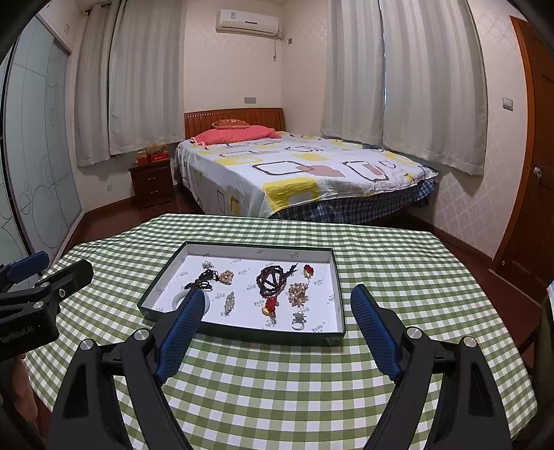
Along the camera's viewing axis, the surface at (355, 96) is 169 centimetres out.
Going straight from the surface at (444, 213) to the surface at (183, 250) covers 178 centimetres.
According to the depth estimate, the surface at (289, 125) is 279 centimetres from the camera.
